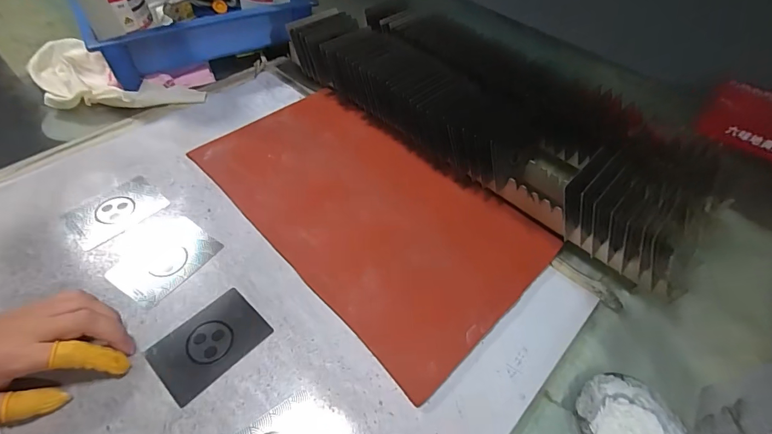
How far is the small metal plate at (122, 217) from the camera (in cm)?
41.1
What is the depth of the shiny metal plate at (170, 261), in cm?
38.2
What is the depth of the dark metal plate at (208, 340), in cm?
33.2
